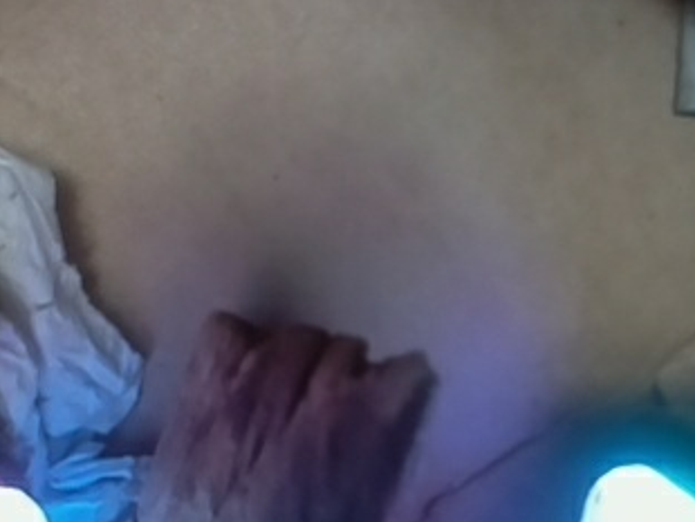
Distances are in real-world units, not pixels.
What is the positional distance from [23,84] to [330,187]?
0.03m

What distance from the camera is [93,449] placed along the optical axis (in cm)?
7.8

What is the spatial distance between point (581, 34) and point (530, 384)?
0.121 ft

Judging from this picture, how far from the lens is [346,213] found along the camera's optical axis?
76 millimetres

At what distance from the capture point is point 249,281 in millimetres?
76

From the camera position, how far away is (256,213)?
0.07 m

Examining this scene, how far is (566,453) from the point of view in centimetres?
8.2

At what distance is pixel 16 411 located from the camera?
0.07 m

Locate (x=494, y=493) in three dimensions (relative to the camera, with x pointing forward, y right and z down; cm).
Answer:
(8.2, 1.6, 2.5)

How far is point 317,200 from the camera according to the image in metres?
0.08

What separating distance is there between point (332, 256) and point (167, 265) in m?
0.02

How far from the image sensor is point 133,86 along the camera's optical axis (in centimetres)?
7.3

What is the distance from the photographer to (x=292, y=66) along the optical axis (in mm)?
74

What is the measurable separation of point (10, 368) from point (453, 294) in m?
0.05

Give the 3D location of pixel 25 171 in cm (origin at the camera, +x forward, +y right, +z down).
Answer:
(7.2, -3.2, -0.9)

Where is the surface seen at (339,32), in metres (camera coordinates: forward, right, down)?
(0.074, -0.001, -0.023)

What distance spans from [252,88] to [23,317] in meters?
0.03
